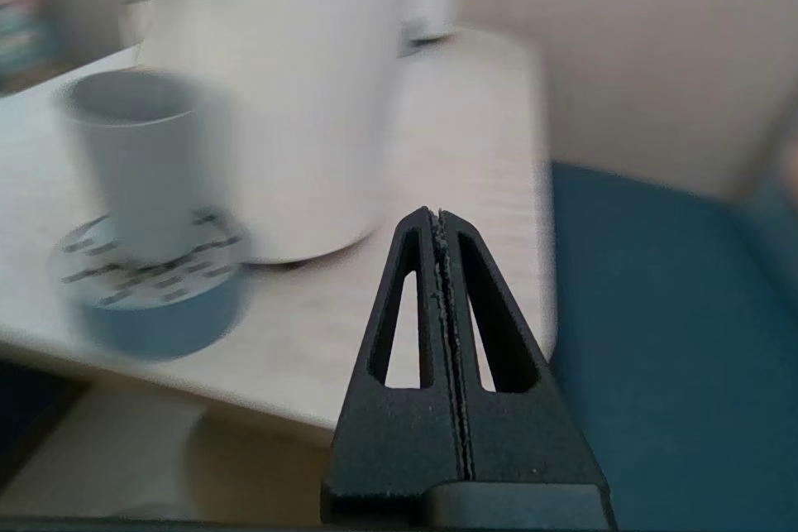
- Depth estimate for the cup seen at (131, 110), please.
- Roughly 34.8cm.
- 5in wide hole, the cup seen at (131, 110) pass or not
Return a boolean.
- True
